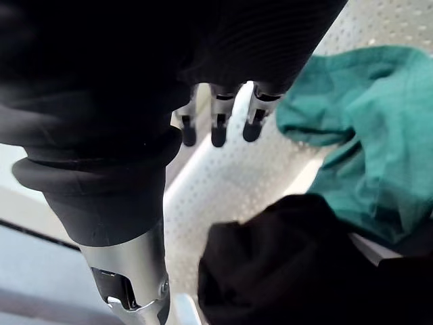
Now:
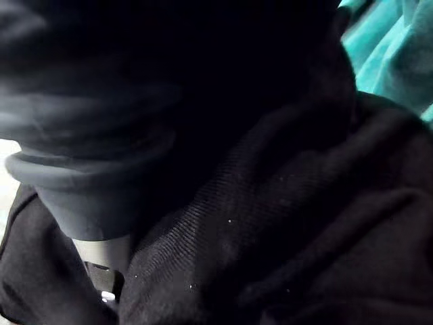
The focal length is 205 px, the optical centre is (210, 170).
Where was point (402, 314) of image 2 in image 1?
on the gripper
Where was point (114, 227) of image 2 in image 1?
on the gripper
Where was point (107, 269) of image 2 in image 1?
on the gripper
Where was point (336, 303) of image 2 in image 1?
out of view
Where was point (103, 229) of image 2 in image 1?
on the gripper
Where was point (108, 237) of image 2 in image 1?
on the gripper
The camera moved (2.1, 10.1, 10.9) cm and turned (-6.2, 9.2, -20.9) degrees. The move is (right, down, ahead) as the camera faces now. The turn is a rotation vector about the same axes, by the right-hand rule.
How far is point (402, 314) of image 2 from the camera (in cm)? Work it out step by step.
Same point in image 1: it moves with the camera, so can't triangulate
Estimated depth ≈ 4.7 cm
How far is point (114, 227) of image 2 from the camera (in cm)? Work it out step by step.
Same point in image 1: it moves with the camera, so can't triangulate
Estimated depth ≈ 6.7 cm
